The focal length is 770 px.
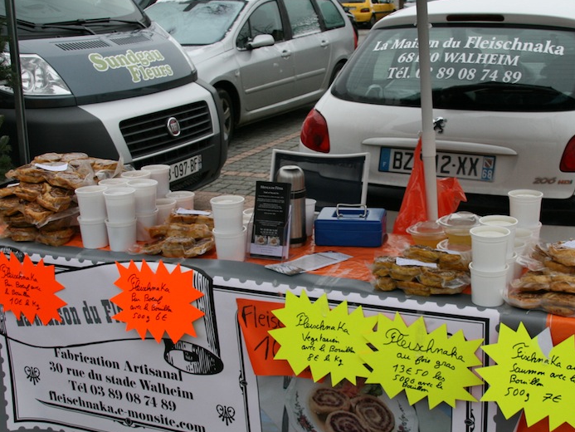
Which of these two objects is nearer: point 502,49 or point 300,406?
point 300,406

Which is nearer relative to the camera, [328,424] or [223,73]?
[328,424]

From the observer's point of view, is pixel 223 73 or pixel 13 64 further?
pixel 223 73

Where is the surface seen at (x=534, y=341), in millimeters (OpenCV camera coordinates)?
(679, 343, 2069)

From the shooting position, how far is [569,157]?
3631 millimetres

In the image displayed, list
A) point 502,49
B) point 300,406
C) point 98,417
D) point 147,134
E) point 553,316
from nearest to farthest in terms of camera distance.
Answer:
point 553,316 < point 300,406 < point 98,417 < point 502,49 < point 147,134

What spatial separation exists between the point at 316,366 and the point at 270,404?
0.95 ft

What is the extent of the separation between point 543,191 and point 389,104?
0.97m

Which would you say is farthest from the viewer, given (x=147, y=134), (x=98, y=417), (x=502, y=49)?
(x=147, y=134)

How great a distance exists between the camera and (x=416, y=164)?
10.5ft

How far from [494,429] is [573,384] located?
0.93ft

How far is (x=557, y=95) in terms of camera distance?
12.3 feet

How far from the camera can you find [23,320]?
295 cm

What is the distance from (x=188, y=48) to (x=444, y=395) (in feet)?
23.6

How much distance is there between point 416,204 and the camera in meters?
3.12

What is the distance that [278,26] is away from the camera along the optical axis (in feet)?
32.6

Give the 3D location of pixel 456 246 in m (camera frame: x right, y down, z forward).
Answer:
(0.54, 0.10, 2.44)

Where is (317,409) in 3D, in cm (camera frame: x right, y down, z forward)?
(10, 62, 246)

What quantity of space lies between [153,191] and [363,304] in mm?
1007

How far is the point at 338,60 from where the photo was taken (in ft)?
36.2

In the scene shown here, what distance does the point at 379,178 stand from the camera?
4133mm

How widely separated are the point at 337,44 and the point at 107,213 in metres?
8.63

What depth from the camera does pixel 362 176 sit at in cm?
326
